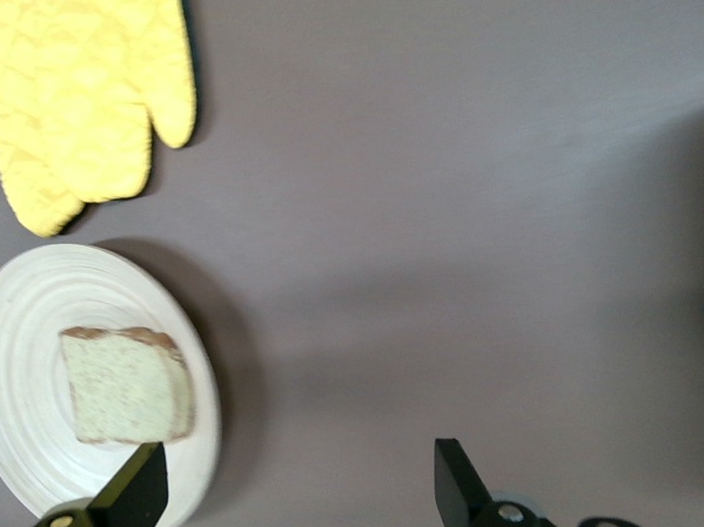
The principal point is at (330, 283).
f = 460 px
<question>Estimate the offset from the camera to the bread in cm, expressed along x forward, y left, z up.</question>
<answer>(41.5, 18.3, -9.5)</answer>
